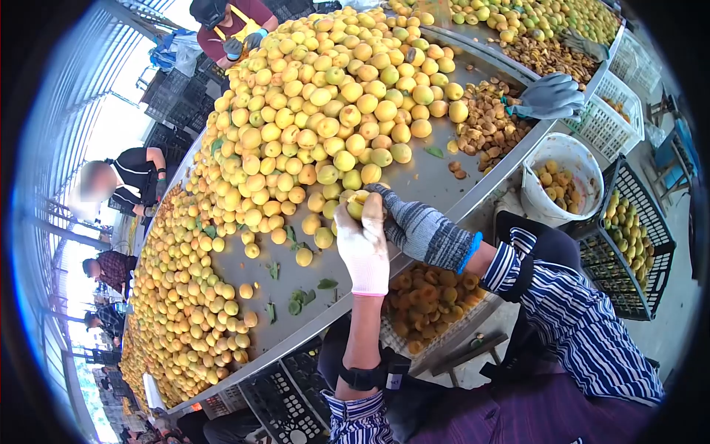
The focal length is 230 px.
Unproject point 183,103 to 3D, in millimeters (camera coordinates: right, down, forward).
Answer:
(-1688, -1186, 1397)

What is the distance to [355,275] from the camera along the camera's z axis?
28.9 cm

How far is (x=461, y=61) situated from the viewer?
17.85 inches

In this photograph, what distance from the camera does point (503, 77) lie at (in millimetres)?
397

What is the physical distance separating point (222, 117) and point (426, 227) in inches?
23.39

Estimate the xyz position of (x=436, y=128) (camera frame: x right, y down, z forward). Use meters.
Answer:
(0.172, -0.230, 0.462)

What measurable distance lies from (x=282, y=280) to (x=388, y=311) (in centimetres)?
37.1

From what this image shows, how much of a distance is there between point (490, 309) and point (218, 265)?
789mm

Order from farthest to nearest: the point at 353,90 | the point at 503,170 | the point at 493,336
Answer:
the point at 493,336 > the point at 353,90 > the point at 503,170

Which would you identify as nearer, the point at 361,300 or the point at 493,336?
the point at 361,300

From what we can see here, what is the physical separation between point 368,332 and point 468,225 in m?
0.62

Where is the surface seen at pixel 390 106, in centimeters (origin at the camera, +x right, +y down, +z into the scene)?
(6.0, -25.7, 42.6)

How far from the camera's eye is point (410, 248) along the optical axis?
0.27 metres

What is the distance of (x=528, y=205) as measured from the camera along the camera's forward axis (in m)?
0.59

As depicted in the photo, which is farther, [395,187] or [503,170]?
[395,187]

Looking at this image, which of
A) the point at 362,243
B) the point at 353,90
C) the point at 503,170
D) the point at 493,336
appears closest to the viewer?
the point at 362,243

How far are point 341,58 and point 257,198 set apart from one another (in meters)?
0.40

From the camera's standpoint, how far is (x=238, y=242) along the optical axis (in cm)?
61.1

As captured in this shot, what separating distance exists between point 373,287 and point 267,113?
17.85 inches

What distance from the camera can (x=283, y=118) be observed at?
453mm

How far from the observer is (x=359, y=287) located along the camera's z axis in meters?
0.29

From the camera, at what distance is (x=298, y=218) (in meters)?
0.55
